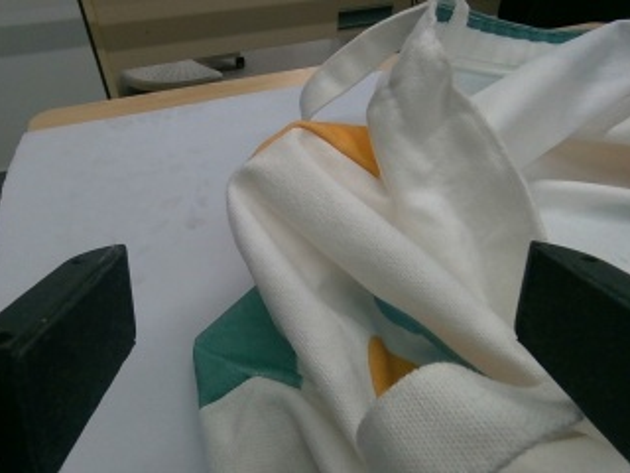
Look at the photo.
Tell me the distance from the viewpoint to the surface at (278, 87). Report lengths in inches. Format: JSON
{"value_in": 18.5}
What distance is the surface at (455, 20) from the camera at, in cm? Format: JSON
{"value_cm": 25.1}
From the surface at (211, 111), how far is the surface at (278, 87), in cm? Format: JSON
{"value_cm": 11.3}
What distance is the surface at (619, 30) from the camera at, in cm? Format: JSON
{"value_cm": 26.4}
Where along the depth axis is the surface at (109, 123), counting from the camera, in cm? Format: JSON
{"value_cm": 36.6}
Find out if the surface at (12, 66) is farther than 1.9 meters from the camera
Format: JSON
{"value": false}
